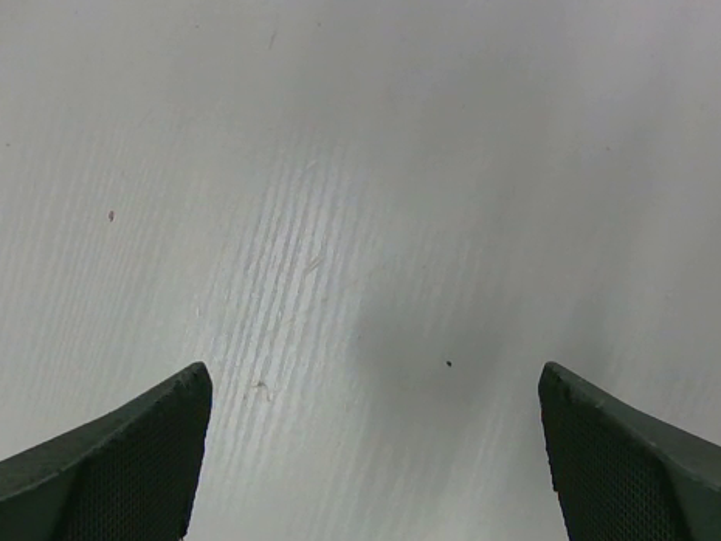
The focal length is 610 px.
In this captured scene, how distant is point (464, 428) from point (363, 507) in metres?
0.045

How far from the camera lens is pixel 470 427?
7.86 inches

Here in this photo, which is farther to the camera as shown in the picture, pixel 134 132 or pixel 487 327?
pixel 134 132

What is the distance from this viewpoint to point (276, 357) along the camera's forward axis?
213 millimetres

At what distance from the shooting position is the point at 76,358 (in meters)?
0.229

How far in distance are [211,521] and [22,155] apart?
15.4 cm

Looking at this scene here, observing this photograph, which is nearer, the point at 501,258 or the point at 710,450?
the point at 710,450

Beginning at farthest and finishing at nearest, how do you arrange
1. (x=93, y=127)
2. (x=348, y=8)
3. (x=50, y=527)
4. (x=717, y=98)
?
1. (x=93, y=127)
2. (x=348, y=8)
3. (x=717, y=98)
4. (x=50, y=527)

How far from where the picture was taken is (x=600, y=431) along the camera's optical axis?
0.105 m

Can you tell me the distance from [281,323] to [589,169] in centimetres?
11.4

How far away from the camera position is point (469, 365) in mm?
199

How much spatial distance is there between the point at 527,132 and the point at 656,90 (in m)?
0.041

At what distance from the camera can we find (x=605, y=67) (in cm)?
18.9

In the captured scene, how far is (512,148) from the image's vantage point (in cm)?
19.6

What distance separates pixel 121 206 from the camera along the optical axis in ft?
0.736

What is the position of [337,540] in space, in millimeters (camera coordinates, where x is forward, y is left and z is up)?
(210, 8, -95)

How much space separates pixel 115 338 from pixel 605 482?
0.182 m

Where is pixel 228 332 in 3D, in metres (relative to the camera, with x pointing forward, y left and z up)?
(0.217, 0.047, -0.022)

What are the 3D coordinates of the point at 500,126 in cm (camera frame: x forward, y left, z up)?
(19.6, -4.5, 4.6)

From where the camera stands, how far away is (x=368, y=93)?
20.5 centimetres

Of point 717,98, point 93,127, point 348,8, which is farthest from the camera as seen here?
point 93,127

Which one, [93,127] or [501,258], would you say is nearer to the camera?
[501,258]

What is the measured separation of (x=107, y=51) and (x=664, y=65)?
0.190 metres
